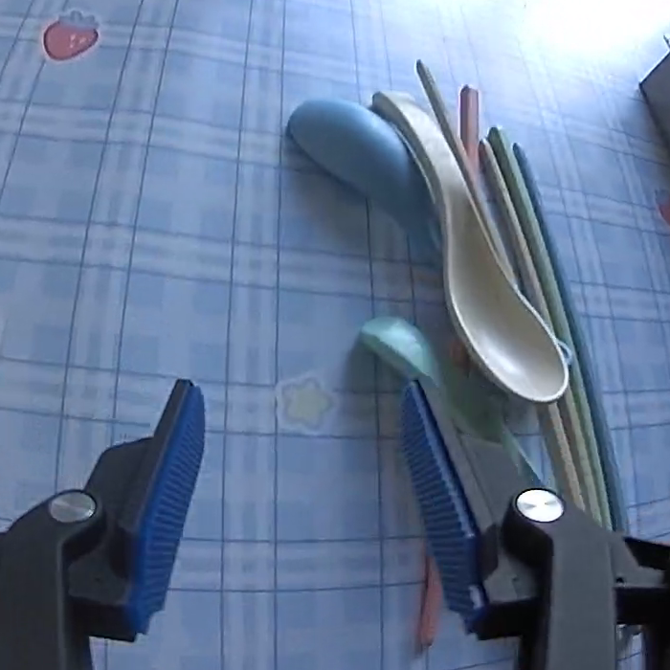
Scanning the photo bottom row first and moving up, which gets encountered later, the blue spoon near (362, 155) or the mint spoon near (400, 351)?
the blue spoon
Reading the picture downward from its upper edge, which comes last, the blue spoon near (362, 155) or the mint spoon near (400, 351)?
the mint spoon
